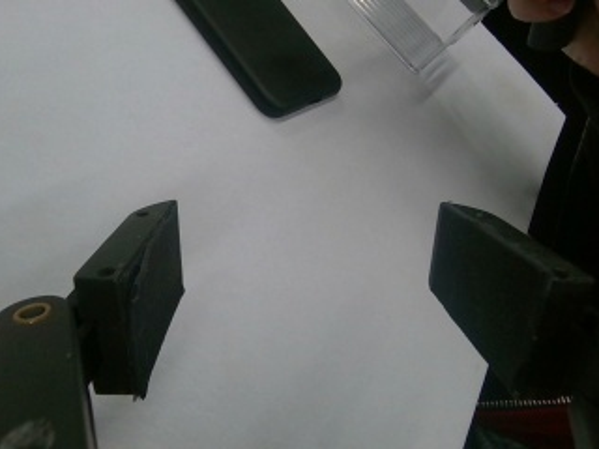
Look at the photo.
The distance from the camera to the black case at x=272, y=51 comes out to 24.8 centimeters.
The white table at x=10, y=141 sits 14.9 centimeters from the camera.
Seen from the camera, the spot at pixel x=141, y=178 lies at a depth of 17.3 centimeters.
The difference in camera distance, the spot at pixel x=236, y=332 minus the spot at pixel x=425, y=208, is -11.3 centimeters.
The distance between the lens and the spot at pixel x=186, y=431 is 14.1 centimeters.
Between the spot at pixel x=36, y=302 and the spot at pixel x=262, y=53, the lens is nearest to the spot at pixel x=36, y=302.
